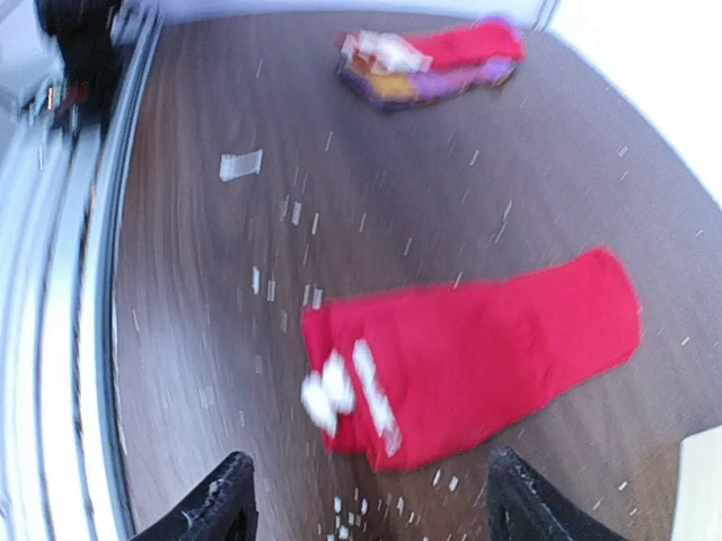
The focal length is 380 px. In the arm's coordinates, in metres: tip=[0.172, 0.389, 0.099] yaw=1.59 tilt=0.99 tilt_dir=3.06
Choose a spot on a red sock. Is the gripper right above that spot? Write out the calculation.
Red sock: pixel (485, 355)
Where the gripper would land: (343, 479)
Gap right in the picture ≈ 0.079 m
Gap up in the picture ≈ 0.066 m
Picture right, in the arm's axes = (cos(yaw), sin(yaw)) = (cos(1.59), sin(1.59)) = (-0.019, 1.000)
Picture up, in the arm's axes = (-sin(yaw), cos(yaw)) = (-1.000, -0.019)
Move = gap right · picture right + gap up · picture up = 0.079 · (-0.019, 1.000) + 0.066 · (-1.000, -0.019) = (-0.068, 0.078) m
Target = tip + move = (0.172, 0.389) + (-0.068, 0.078) = (0.104, 0.467) m
Length of the move = √((-0.068)² + 0.078²) = 0.103 m
Lined up (within 0.02 m)? 0.103 ≥ 0.02, so no
